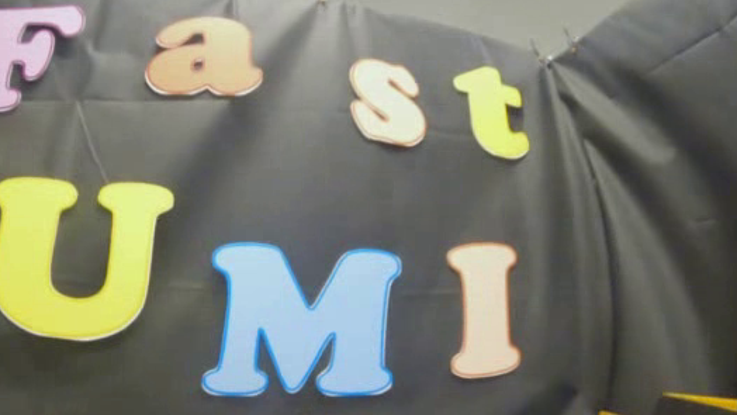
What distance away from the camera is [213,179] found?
84.2 centimetres

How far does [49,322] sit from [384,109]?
90.2cm

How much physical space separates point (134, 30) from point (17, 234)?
2.168ft

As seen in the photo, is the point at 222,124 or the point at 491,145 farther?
the point at 491,145

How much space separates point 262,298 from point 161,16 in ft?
2.798

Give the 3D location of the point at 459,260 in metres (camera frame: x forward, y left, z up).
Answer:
(0.990, -0.209, -0.126)

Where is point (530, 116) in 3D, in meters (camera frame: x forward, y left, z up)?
(1.302, -0.528, 0.305)

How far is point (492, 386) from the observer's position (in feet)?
3.027

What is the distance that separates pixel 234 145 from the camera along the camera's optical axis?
88.8cm

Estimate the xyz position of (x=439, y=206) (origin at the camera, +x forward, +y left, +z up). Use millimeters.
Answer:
(1023, -165, 5)

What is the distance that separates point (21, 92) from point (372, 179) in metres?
0.828

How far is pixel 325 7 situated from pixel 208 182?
0.725 metres

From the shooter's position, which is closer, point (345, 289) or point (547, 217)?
point (345, 289)

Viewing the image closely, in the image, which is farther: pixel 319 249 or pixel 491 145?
pixel 491 145

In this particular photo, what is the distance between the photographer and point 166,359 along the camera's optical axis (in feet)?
2.294

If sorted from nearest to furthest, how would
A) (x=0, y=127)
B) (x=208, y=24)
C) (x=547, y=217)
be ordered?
(x=0, y=127)
(x=208, y=24)
(x=547, y=217)

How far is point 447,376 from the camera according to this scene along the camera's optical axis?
35.14 inches

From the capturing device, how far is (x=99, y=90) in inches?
32.72

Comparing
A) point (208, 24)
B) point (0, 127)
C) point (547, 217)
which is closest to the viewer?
point (0, 127)

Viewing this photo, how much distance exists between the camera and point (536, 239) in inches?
43.70

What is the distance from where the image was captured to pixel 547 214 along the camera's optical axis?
1161mm

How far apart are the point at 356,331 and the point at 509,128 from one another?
775 mm

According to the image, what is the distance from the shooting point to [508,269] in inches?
40.91
